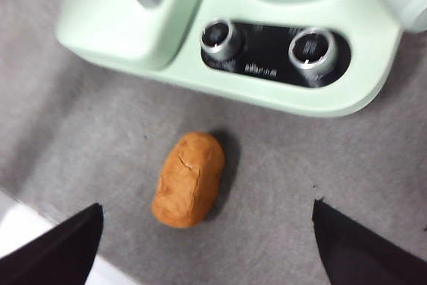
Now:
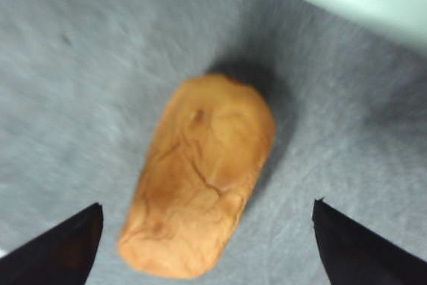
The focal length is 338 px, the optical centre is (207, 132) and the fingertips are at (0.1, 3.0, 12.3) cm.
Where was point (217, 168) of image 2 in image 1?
[189, 159]
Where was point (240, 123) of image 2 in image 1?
[200, 143]
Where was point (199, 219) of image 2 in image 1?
[182, 181]
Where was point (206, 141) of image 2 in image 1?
[185, 150]
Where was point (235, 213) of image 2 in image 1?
[197, 178]
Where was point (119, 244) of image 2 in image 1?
[152, 202]
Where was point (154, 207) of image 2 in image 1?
[165, 179]
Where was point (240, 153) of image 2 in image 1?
[198, 152]
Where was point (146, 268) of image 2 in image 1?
[162, 215]
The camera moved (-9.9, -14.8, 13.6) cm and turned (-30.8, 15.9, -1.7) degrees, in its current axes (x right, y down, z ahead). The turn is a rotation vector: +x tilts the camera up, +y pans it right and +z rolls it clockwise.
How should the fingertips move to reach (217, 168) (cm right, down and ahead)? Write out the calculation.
Match in image 1: (189, 159)
Lens distortion: small
Without the rotation = (189, 159) rotated by (30.8, -15.9, 1.7) degrees = (83, -43)
Parallax in y = -43 - 168 = -211 px
Pixels from centre = -43 - 132 = -175 px
Depth = (focal length · move down - pixels from centre · move ahead) / parallax = (338 · (-14.8) - (-175) · 13.6) / (-211) = (-5002.4 - (-2380)) / (-211) = -2622.4 / (-211) = 12.4 cm
Right of the camera = (x - centre x) · depth / focal length = (217 - 207) · 12.4 / 338 = 0.4 cm
Down from the camera = (y - centre y) · depth / focal length = (168 - 132) · 12.4 / 338 = 1.3 cm
From the fingertips = (right, down, depth) - fingertips = (0.4, 1.3, 12.4) - (0.1, 3.0, 12.3) = (0.3, -1.7, 0.1) cm
Between the fingers? maybe
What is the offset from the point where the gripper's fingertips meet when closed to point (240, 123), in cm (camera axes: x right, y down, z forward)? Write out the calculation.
Match in image 1: (200, 143)
Lens distortion: small
Without the rotation = (200, 143) rotated by (30.8, -15.9, 1.7) degrees = (95, -63)
Parallax in y = -63 - 123 = -186 px
Pixels from centre = -63 - 132 = -195 px
Depth = (focal length · move down - pixels from centre · move ahead) / parallax = (338 · (-14.8) - (-195) · 13.6) / (-186) = (-5002.4 - (-2652)) / (-186) = -2350.4 / (-186) = 12.6 cm
Right of the camera = (x - centre x) · depth / focal length = (240 - 207) · 12.6 / 338 = 1.2 cm
Down from the camera = (y - centre y) · depth / focal length = (123 - 132) · 12.6 / 338 = -0.3 cm
From the fingertips = (right, down, depth) - fingertips = (1.2, -0.3, 12.6) - (0.1, 3.0, 12.3) = (1.1, -3.3, 0.3) cm
Between the fingers? no
